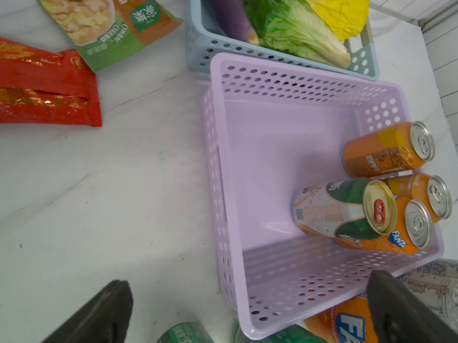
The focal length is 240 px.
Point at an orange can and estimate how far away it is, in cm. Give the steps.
Location: (394, 150)
Edges: (383, 129), (392, 172)
Apparent size = √((392 − 383)² + (172 − 129)²) = 44 px
Actual size ≈ 5.9 cm
Distance = focal length × actual size ÷ apparent size = 240 × 5.9 ÷ 44 = 32.2 cm
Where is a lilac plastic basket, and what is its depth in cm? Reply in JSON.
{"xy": [284, 114], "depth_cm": 37.2}
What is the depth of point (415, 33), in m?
0.65
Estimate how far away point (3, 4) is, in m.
0.24
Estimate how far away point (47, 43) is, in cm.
25.2
